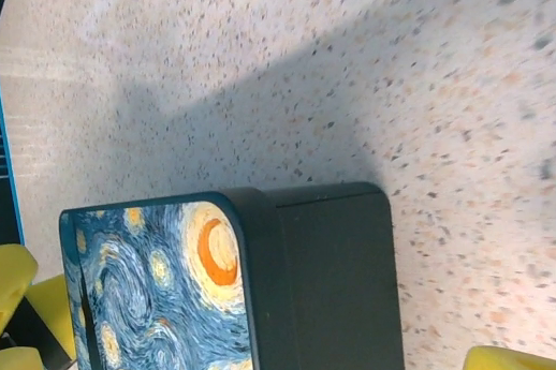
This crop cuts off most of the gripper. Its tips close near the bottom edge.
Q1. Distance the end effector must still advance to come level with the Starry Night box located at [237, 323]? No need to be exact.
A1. 2 cm

